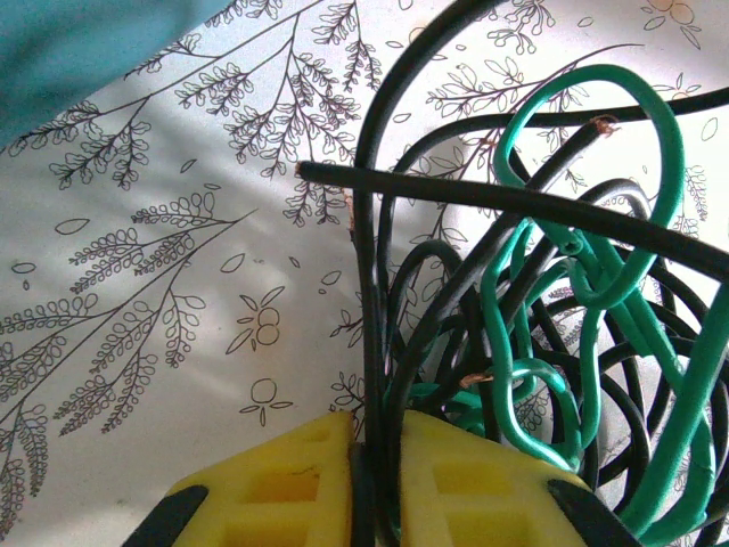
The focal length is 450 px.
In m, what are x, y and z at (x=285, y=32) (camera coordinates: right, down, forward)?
(-0.023, -0.067, 0.122)

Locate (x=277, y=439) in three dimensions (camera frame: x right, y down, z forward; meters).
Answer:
(-0.016, 0.030, 0.079)

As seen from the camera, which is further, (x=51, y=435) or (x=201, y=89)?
(x=201, y=89)

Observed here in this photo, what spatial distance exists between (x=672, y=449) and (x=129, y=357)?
0.10 meters

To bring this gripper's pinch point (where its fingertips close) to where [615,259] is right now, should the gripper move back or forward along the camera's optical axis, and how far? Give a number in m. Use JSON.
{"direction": "back", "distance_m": 0.018}

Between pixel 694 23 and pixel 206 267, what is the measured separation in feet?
0.60

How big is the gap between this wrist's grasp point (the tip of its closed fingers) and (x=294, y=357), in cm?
2.6

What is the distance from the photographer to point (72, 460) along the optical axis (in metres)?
0.09

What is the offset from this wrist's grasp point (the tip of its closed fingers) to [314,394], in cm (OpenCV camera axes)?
(-1.4, -0.7, 0.9)

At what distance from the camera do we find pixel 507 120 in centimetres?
12.4

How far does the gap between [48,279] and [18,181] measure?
2.4 cm

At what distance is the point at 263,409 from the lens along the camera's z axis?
0.326 ft

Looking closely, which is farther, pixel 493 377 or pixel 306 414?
pixel 306 414

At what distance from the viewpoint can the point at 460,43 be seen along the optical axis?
0.13m

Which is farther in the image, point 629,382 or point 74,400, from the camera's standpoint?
point 629,382

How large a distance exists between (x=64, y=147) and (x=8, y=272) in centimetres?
3.2

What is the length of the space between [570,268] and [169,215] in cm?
8.9

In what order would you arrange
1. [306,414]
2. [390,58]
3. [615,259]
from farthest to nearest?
[390,58], [306,414], [615,259]

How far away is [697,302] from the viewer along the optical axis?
0.11 metres

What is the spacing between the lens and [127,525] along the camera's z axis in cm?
8.9

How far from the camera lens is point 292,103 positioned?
118 millimetres

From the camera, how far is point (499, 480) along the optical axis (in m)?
0.07

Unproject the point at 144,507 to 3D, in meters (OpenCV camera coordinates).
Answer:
(-0.046, 0.048, 0.091)

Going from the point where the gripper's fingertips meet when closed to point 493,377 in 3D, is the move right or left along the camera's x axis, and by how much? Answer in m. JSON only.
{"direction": "right", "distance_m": 0.021}

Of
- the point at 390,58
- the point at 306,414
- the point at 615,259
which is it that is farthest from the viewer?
the point at 390,58

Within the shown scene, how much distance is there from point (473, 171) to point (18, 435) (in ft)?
0.40

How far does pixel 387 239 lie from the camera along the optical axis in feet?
0.35
